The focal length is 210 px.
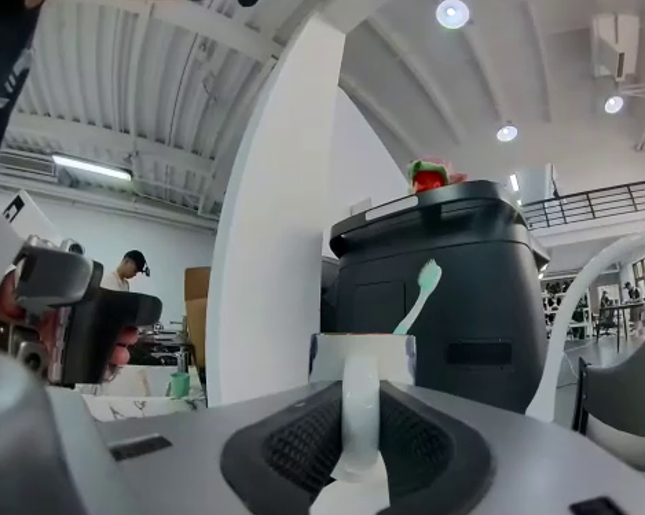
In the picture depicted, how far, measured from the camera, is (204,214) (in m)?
3.710

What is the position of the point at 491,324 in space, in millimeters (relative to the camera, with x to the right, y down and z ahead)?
(298, 118, 280)

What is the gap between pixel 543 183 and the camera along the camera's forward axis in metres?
3.371

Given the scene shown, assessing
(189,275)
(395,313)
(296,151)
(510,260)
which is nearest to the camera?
(510,260)

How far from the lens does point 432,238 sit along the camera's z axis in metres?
0.403

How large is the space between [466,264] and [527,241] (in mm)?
153

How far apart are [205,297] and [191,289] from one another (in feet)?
0.405

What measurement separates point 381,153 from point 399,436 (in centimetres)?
316.6

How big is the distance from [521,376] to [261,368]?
516 millimetres

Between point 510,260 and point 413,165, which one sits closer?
point 510,260

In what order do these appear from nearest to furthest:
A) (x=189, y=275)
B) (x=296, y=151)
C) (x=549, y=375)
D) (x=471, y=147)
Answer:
(x=549, y=375) < (x=296, y=151) < (x=189, y=275) < (x=471, y=147)

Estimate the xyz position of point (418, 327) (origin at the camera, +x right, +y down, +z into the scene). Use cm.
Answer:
(19.3, 14.3, 37.6)

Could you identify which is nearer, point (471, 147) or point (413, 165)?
point (413, 165)

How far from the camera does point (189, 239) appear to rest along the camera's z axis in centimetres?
394.9

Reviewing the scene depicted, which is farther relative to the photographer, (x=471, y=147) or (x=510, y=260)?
(x=471, y=147)

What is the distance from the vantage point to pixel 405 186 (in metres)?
2.953

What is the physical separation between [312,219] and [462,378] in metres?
0.523

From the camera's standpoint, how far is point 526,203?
3.745 m

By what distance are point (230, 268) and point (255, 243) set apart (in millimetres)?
78

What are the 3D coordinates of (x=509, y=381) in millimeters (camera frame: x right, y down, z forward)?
(319, 216, 231)

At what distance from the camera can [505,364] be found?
244 mm

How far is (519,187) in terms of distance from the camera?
3916 millimetres

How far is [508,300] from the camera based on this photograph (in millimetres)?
273
